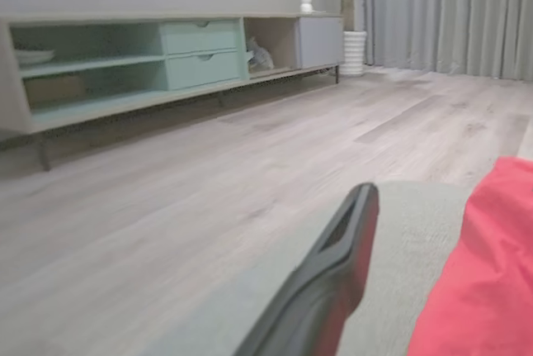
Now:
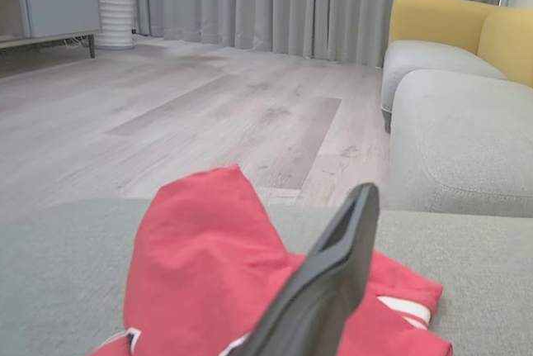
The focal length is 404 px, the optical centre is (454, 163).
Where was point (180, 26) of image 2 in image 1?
[395, 57]
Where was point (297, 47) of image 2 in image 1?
[487, 69]
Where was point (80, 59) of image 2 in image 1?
[329, 84]
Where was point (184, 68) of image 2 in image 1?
[400, 90]
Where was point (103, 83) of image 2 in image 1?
[346, 102]
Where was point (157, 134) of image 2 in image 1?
[387, 143]
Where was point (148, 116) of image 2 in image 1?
[380, 129]
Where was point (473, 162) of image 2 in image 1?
out of view
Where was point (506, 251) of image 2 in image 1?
out of view
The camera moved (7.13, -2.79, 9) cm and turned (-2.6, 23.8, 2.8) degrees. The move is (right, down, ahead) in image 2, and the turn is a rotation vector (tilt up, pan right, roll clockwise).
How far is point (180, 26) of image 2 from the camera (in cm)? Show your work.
Match in image 1: (395, 57)
Lens distortion: too large to triangulate
Depth ≈ 316.3 cm
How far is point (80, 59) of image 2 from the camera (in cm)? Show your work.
Match in image 1: (329, 84)
Lens distortion: too large to triangulate
Depth ≈ 218.6 cm
